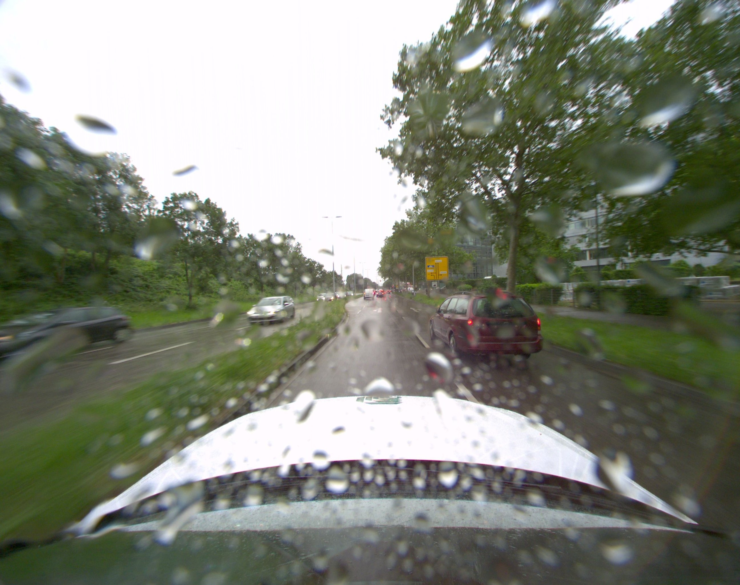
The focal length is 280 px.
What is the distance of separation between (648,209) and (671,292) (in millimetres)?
4432

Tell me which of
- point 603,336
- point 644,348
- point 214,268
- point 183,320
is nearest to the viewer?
point 644,348

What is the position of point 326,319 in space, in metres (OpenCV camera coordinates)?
(-1.95, 1.12, 11.06)

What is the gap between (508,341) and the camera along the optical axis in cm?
497

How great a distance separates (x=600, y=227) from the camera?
16.2 m

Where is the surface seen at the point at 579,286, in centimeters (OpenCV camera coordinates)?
(1419, -28, 1928)

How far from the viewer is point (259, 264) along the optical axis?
1433 inches

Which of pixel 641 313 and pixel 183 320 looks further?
pixel 183 320

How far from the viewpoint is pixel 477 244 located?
1204 inches

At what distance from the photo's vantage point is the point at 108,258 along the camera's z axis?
2594cm

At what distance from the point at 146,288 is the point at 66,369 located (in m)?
26.8

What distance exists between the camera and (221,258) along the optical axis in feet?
76.9

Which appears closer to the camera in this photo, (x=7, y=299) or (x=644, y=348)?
(x=644, y=348)

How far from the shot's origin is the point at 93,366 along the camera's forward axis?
6683mm

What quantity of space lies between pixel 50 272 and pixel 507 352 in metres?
32.3

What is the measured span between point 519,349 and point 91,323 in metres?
13.4

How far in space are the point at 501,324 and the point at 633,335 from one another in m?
4.97

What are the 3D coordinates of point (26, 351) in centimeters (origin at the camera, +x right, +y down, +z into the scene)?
(-1066, 183, 848)

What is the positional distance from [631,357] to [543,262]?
3417 cm

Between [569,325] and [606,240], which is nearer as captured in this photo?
[569,325]

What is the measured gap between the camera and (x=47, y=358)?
843cm

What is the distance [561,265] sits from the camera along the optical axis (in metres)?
37.5

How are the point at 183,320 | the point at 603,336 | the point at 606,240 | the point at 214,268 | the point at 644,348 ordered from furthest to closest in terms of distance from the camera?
1. the point at 214,268
2. the point at 183,320
3. the point at 606,240
4. the point at 603,336
5. the point at 644,348
